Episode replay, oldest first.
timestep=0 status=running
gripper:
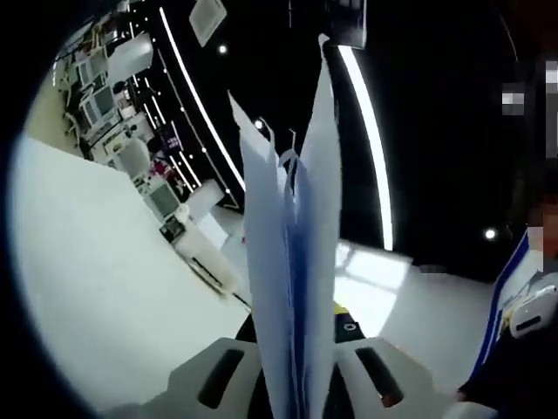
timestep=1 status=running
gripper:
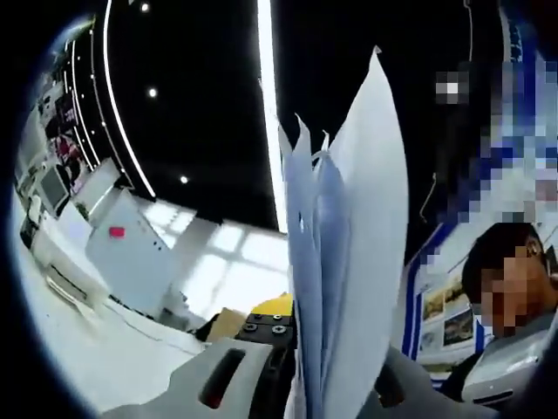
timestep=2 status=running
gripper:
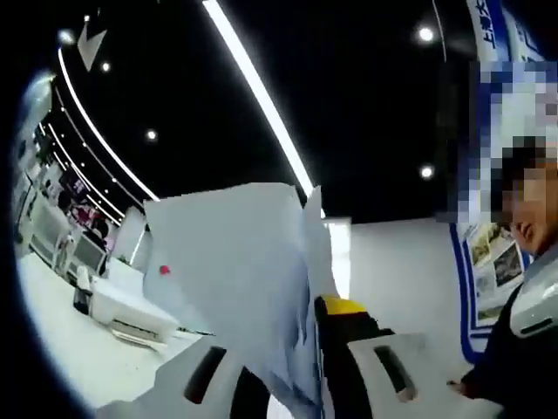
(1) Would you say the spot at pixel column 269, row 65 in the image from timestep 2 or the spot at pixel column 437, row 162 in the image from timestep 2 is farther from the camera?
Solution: Looks like the spot at pixel column 437, row 162 in the image from timestep 2.
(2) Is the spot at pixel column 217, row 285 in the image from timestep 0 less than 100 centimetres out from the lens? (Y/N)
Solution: Y
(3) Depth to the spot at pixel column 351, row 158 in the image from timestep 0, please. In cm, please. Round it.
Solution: The camera is 257 centimetres from the spot at pixel column 351, row 158 in the image from timestep 0.
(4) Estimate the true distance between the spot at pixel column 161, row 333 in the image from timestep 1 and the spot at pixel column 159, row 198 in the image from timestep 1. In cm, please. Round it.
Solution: They're about 416 centimetres apart.
